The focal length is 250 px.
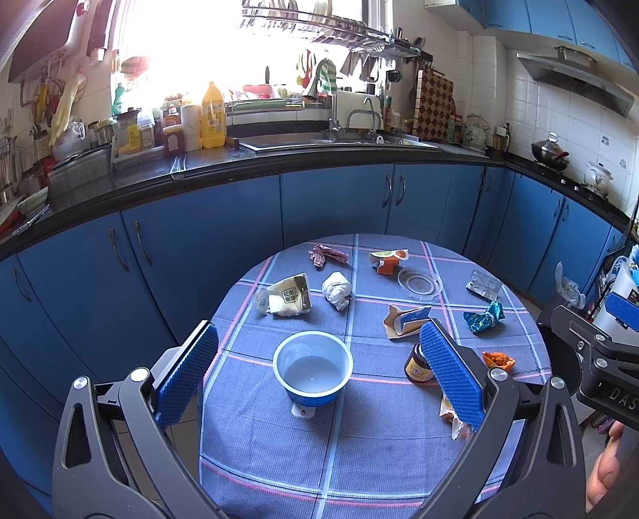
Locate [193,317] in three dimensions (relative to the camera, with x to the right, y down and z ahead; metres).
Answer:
(-0.348, 0.167, 0.609)

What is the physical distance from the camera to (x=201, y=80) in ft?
2.120

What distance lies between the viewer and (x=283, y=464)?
0.187 m

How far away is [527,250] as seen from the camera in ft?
3.794

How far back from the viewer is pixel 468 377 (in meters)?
0.066

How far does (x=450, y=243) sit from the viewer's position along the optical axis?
3.801 feet

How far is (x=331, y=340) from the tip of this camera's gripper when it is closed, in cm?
16.2

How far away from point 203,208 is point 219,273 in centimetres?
17.9

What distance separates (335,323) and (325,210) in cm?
37.7

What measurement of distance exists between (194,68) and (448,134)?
1.625 m

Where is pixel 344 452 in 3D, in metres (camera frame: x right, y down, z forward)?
(0.027, 0.207, 0.200)

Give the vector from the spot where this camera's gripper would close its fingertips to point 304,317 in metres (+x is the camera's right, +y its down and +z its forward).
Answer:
(-0.021, 0.057, 0.240)

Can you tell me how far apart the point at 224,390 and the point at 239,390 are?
0.020 m

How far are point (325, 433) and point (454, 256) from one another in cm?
48.0

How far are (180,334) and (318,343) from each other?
531 mm

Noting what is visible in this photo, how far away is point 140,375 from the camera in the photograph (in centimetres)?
6.1

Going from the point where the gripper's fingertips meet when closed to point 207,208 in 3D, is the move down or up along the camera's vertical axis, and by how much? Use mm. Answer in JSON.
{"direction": "up", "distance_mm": 140}

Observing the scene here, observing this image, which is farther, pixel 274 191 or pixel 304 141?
pixel 304 141

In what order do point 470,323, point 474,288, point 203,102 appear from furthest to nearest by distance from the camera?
point 203,102, point 474,288, point 470,323

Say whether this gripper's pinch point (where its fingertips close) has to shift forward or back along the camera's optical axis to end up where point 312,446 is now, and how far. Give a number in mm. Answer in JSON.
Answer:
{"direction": "forward", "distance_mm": 76}

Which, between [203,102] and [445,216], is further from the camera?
[445,216]

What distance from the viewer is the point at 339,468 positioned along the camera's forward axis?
0.184 m

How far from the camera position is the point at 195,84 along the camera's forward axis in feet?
2.165

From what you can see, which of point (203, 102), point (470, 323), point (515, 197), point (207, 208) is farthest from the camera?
point (515, 197)

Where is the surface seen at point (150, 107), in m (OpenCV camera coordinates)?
(-0.623, -0.552, 0.626)

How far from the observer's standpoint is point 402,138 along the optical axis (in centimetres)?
107.7

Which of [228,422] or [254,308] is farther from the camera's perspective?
[254,308]
